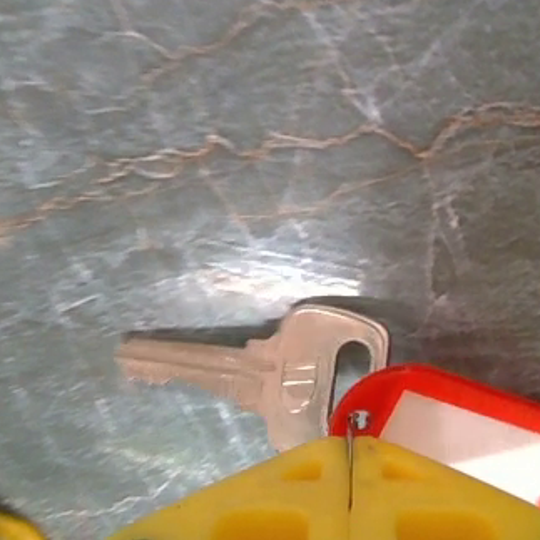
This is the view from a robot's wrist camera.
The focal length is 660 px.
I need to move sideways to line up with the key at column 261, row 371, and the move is 16 mm to the left.
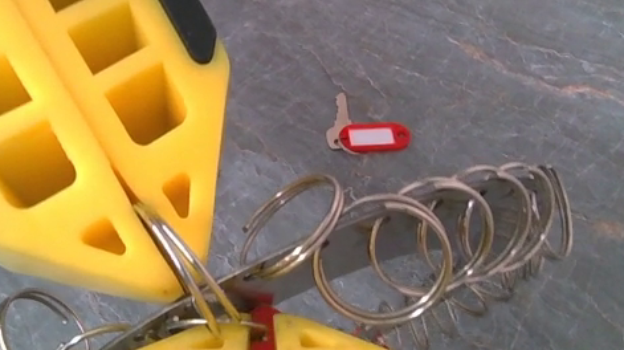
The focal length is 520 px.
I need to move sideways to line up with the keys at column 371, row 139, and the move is 74 mm to the right.
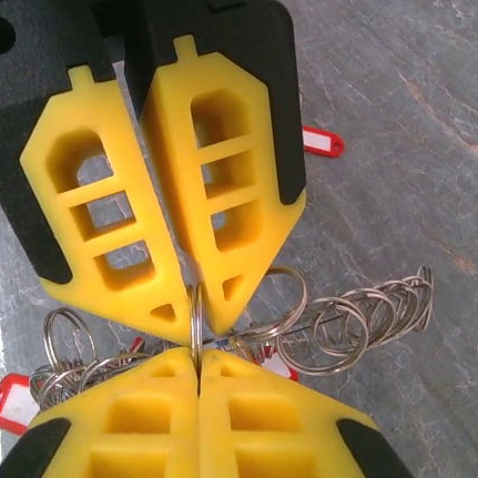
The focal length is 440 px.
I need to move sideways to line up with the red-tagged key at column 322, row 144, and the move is 99 mm to the right.
